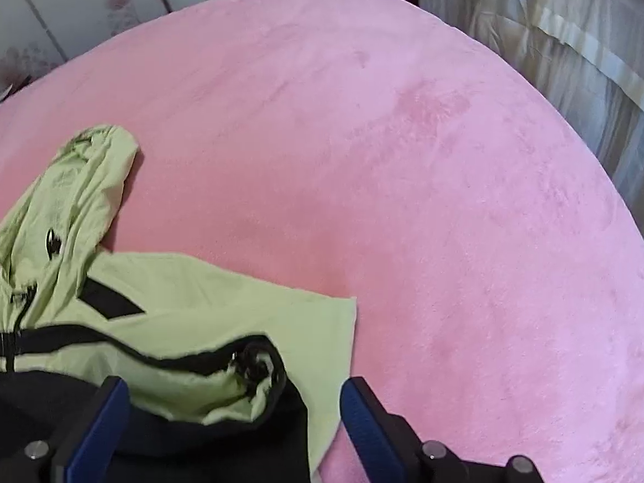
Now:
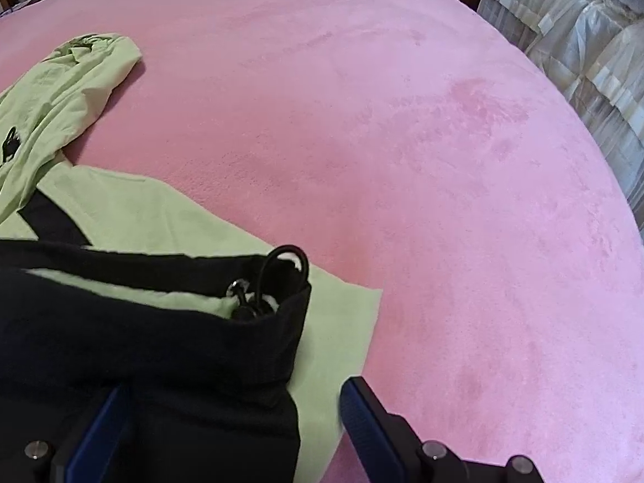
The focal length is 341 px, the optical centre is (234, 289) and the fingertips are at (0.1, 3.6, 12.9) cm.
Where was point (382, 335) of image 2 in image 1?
[362, 329]
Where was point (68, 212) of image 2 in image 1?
[119, 291]
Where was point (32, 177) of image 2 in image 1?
[82, 269]
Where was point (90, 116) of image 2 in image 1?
[113, 210]
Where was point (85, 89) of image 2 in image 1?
[104, 188]
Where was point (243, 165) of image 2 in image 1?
[240, 227]
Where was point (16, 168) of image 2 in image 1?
[65, 263]
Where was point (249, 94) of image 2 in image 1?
[232, 164]
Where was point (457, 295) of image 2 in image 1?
[419, 284]
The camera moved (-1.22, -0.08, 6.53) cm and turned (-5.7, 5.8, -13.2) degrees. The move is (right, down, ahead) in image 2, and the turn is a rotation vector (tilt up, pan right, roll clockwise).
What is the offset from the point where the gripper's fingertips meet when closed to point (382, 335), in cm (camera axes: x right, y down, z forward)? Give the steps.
In image 1: (362, 329)
Lens distortion: small
Corrected for the turn = (362, 329) rotated by (5.7, -5.8, 13.2) degrees = (315, 318)
Parallax in x = 315 - 382 = -67 px
Pixels from centre = 315 - 234 = 81 px
Depth = (focal length * move right - pixels from centre * move ahead) / parallax = (341 * (-1.22) - 81 * 6.53) / (-67) = (-416.02 - 528.93) / (-67) = -944.95 / (-67) = 14.1 cm
Right of the camera ~ 6.6 cm
Down from the camera ~ 2.0 cm
From the fingertips = (right, down, depth) - fingertips = (6.6, 2.0, 14.1) - (0.1, 3.6, 12.9) = (6.5, -1.6, 1.2) cm
Between the fingers? no
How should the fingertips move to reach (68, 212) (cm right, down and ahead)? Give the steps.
In image 1: (119, 291)
Lens distortion: too large to triangulate
Depth ~ 18.9 cm
Right of the camera ~ -10.2 cm
Down from the camera ~ -4.8 cm
From the fingertips = (right, down, depth) - fingertips = (-10.2, -4.8, 18.9) - (0.1, 3.6, 12.9) = (-10.3, -8.4, 6.0) cm
Between the fingers? no
